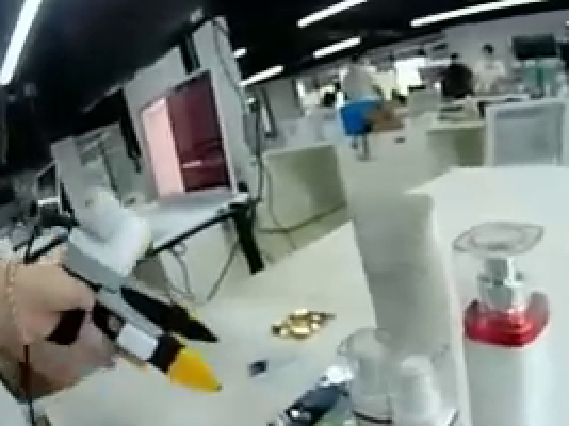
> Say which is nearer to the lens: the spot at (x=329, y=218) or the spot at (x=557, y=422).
the spot at (x=557, y=422)
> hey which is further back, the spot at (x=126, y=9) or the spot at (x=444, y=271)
the spot at (x=126, y=9)
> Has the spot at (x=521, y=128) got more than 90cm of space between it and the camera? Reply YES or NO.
YES
